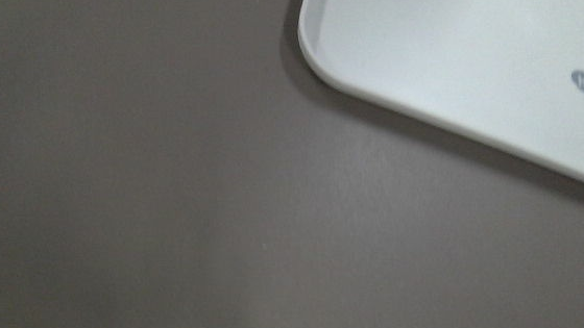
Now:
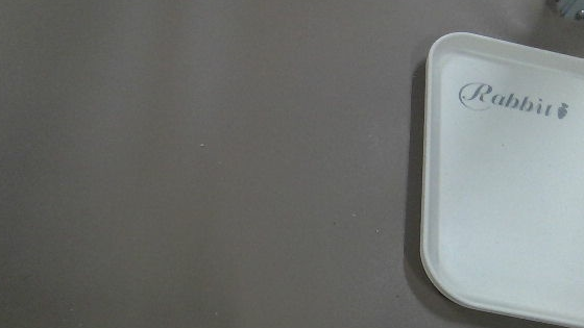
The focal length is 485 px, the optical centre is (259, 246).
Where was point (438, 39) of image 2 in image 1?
out of view
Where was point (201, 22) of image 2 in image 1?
out of view
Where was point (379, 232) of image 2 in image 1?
out of view
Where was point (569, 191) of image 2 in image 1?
out of view
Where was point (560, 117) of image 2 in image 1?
out of view
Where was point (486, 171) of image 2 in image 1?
out of view
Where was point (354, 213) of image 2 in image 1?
out of view
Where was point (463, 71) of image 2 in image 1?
out of view
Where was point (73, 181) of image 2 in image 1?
out of view
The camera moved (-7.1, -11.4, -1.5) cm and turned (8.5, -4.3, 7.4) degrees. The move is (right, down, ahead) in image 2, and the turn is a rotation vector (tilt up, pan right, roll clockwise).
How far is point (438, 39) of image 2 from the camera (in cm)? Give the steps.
Match in image 1: out of view, so can't triangulate
Estimated depth ≈ 38.2 cm
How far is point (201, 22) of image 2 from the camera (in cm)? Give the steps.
Match in image 1: out of view, so can't triangulate
Estimated depth ≈ 35.8 cm
